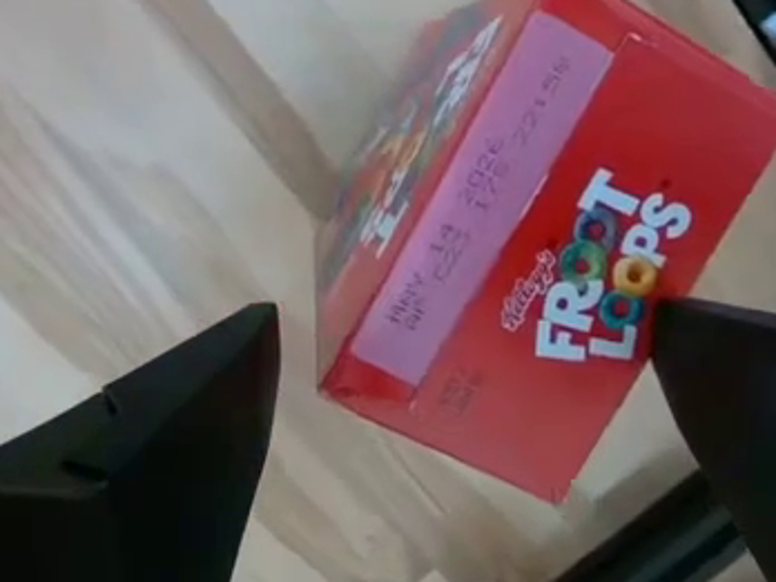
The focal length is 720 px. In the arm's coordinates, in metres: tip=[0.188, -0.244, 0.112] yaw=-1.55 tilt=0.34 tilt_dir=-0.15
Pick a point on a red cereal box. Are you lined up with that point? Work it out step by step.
Red cereal box: pixel (549, 248)
Spot straight below the gripper: (466, 335)
Error right in the image ≈ 0.010 m
Error up in the image ≈ 0.014 m
Image right, in the arm's axes = (cos(yaw), sin(yaw)) = (cos(-1.55), sin(-1.55)) = (0.021, -1.000)
Image up, in the arm's axes = (-sin(yaw), cos(yaw)) = (1.000, 0.021)
Move = error right × image right + error up × image up = 0.010 × (0.021, -1.000) + 0.014 × (1.000, 0.021) = (0.014, -0.010) m
Target = tip + move = (0.188, -0.244) + (0.014, -0.010) = (0.202, -0.254) m
Distance to move = √(0.014² + (-0.010)²) = 0.017 m
Lined up (within 0.02 m)? 0.017 < 0.02, so yes
